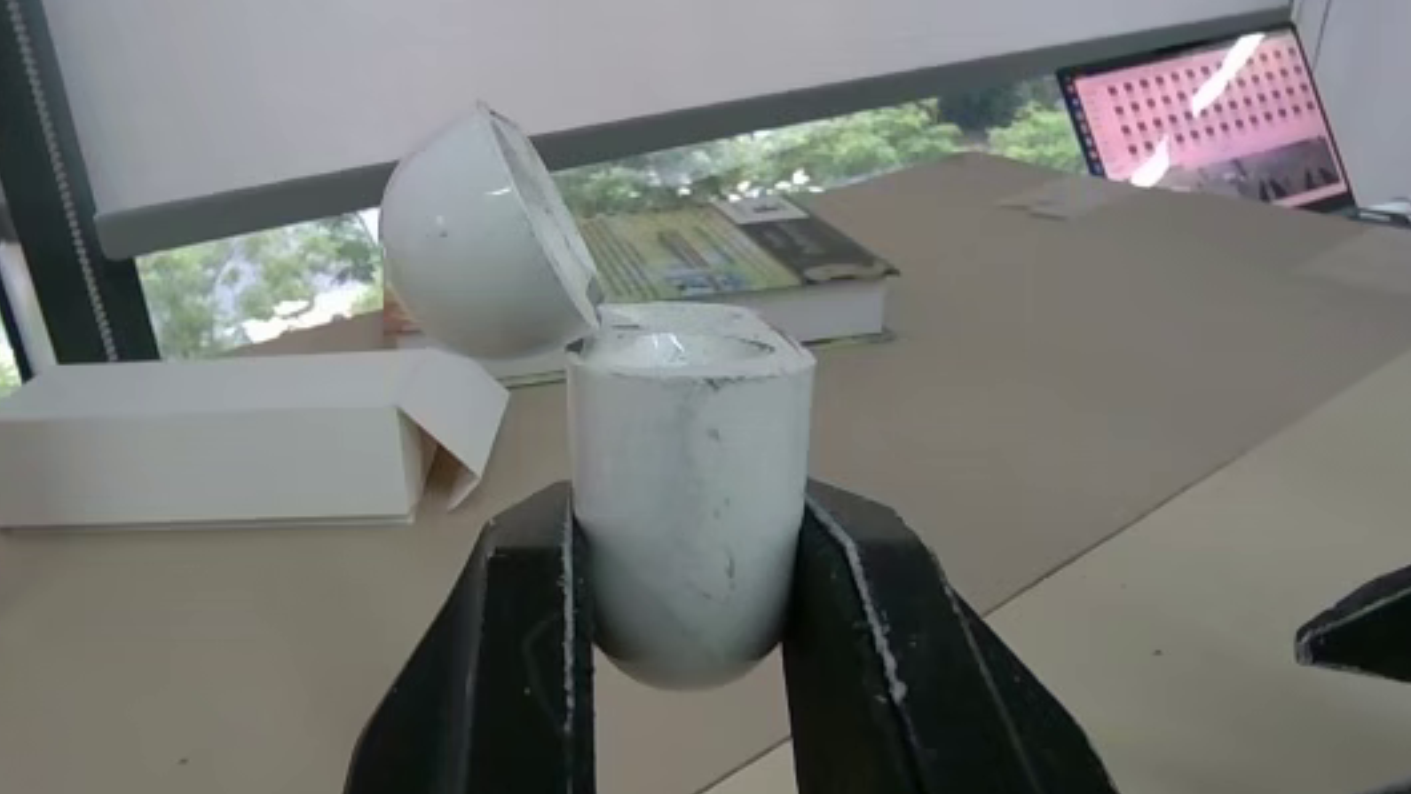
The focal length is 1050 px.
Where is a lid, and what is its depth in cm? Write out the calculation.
Position in the image: (485, 257)
Edge pixels: (423, 144), (535, 353)
Size in pixels = √((535 − 423)² + (353 − 144)²) = 237 px
Real size ≈ 2.1 cm
Distance = focal length × real size ÷ size in pixels = 1050 × 2.1 ÷ 237 = 9.3 cm
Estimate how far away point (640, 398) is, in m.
0.079
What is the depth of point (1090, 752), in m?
0.066
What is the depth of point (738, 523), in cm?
8.1
